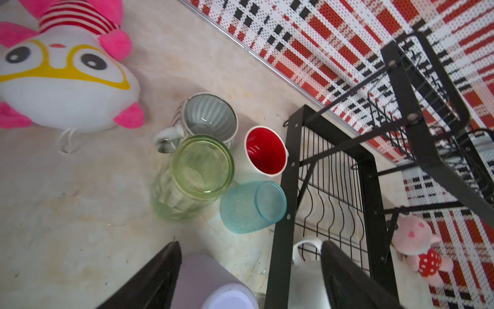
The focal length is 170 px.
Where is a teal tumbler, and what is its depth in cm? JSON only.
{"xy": [253, 207], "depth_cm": 22.7}
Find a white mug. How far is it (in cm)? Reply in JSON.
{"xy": [307, 295], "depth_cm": 22.3}
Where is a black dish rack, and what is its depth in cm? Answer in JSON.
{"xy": [415, 113], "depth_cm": 19.2}
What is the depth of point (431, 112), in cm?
56.6
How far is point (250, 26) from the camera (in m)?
0.487
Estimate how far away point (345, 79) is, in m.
0.557
